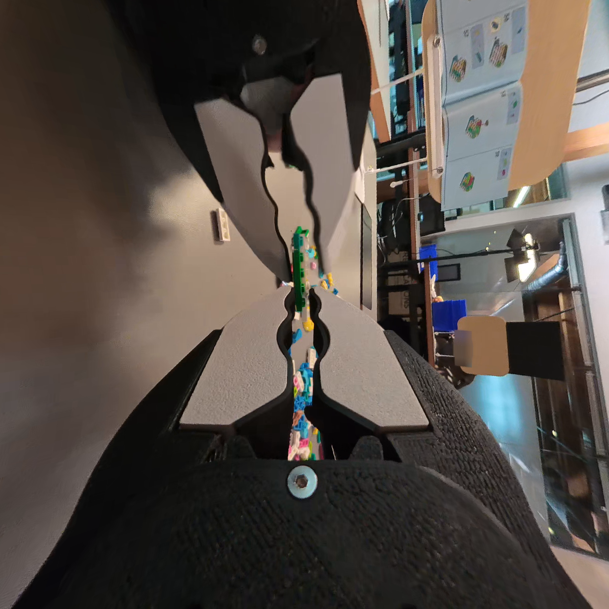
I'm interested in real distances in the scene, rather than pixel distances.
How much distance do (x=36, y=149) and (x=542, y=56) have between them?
684mm

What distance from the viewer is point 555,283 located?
3.288 meters

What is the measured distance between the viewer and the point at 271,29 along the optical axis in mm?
103

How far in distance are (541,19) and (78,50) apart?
63.9 cm

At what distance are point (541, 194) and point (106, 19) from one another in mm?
4778

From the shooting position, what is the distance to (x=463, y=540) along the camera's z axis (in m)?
0.042

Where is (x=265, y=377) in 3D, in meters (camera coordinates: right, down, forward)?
(-0.011, 0.021, 0.075)

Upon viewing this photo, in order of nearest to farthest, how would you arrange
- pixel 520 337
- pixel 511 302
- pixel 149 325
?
pixel 149 325 < pixel 520 337 < pixel 511 302

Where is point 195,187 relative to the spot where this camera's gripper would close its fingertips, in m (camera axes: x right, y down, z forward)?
(-0.077, -0.072, 0.037)

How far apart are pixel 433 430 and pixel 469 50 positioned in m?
0.616

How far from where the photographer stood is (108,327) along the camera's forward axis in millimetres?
129

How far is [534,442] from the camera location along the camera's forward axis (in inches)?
117.36

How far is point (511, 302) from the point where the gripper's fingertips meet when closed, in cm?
421.1

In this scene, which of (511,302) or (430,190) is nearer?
(430,190)

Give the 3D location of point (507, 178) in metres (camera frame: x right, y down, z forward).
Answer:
(0.403, -0.251, 0.508)

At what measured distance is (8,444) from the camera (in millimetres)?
97

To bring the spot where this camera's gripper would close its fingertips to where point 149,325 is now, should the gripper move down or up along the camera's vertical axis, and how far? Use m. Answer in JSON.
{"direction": "down", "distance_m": 0.022}

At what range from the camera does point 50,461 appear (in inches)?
4.23

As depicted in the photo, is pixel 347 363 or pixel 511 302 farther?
pixel 511 302

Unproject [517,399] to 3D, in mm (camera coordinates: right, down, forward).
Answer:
(2595, 1155, 3117)

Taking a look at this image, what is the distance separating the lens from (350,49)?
4.35 inches

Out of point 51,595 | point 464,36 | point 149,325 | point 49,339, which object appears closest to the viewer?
point 51,595

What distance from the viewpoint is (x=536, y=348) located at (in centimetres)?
131.9

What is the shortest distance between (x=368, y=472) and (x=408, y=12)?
144.19 inches

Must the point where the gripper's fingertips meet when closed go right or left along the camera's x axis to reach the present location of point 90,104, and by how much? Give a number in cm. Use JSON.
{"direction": "left", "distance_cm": 10.6}

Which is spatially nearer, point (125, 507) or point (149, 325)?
point (125, 507)
